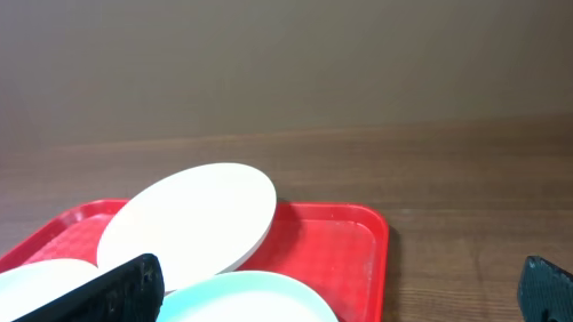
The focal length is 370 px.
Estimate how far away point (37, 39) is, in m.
0.626
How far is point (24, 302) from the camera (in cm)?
34.7
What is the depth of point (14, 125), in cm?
71.9
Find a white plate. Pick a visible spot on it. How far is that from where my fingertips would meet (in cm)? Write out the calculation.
Where the fingertips would meet: pixel (340, 272), depth: about 9.5 cm
White plate: pixel (196, 219), depth: about 42.7 cm
Forward = object depth - fingertip depth = 42.7 - 9.5 = 33.2 cm
Right of the fingertips: about -16.7 cm
Down from the fingertips: about 6.1 cm
Straight-line distance = sqrt(forward^2 + right^2 + down^2) = sqrt(33.2^2 + (-16.7)^2 + 6.1^2) = 37.7 cm
